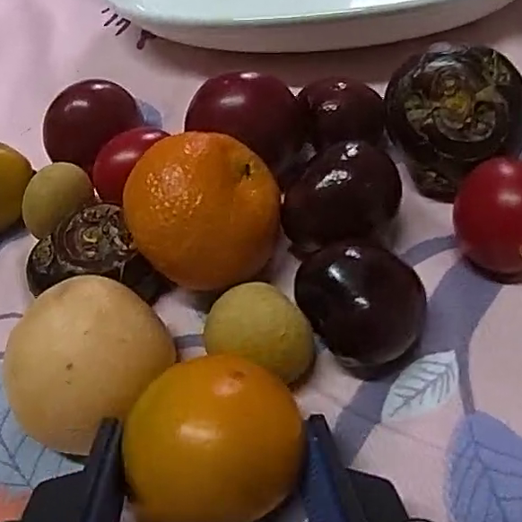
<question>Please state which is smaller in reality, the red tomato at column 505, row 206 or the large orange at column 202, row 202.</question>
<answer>the red tomato</answer>
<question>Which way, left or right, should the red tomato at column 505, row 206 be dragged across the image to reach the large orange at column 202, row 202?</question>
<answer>left</answer>
